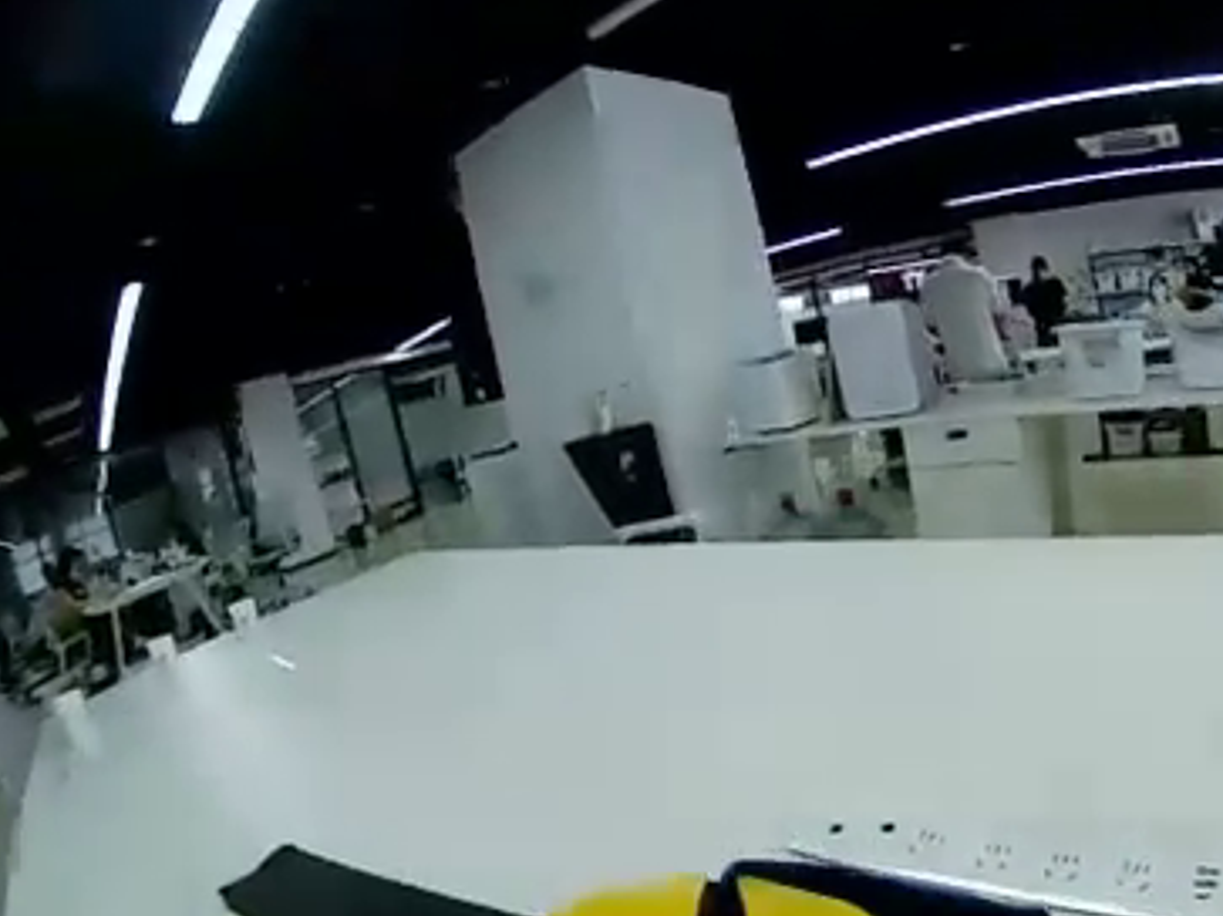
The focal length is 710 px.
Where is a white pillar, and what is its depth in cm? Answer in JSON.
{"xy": [611, 207], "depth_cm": 259.3}
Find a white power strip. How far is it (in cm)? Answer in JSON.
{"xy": [1089, 873], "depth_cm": 32.1}
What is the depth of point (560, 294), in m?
2.874
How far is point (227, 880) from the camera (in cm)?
45.1
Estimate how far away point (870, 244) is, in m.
5.741
